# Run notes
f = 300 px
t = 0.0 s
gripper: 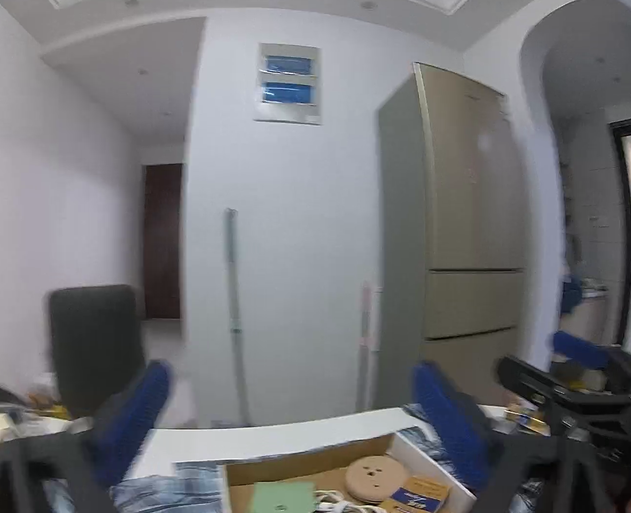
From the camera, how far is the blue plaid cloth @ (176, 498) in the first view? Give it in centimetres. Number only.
22.4
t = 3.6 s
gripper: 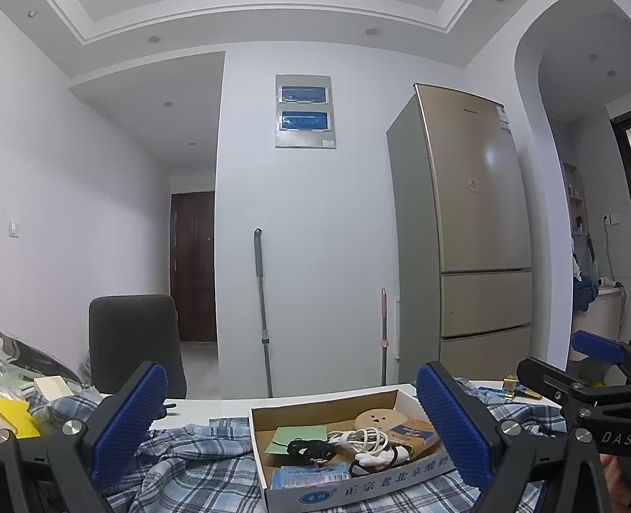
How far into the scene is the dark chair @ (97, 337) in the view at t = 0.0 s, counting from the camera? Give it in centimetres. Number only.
76.3
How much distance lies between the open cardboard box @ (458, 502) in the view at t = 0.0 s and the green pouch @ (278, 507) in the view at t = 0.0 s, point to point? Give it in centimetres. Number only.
20.0
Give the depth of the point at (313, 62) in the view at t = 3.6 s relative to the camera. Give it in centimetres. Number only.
160.4
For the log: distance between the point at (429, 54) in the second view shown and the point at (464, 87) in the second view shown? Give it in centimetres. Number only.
34.3
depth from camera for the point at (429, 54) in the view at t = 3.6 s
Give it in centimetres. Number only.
167.7
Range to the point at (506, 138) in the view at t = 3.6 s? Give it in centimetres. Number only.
114.1
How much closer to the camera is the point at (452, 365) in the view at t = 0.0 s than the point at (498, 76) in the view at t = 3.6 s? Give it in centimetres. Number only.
39.1
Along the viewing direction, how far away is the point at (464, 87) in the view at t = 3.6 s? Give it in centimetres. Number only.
174.6
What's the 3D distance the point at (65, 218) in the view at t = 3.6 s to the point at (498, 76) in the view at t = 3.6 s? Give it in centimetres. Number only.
313.9
